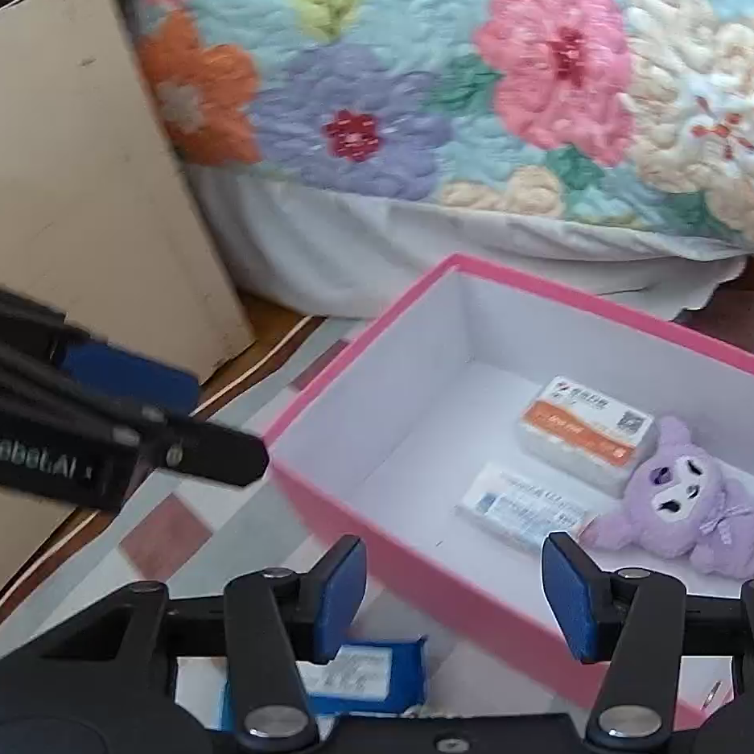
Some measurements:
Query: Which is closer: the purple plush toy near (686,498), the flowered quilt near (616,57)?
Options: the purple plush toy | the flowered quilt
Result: the flowered quilt
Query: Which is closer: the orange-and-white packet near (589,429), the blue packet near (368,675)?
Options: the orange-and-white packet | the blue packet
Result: the blue packet
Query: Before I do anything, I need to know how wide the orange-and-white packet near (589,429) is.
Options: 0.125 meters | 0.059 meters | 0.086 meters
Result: 0.059 meters
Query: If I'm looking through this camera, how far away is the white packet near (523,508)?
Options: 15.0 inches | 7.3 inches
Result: 15.0 inches
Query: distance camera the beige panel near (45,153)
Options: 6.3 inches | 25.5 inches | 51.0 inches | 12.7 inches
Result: 12.7 inches
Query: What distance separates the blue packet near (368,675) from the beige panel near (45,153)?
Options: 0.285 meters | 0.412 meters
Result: 0.412 meters
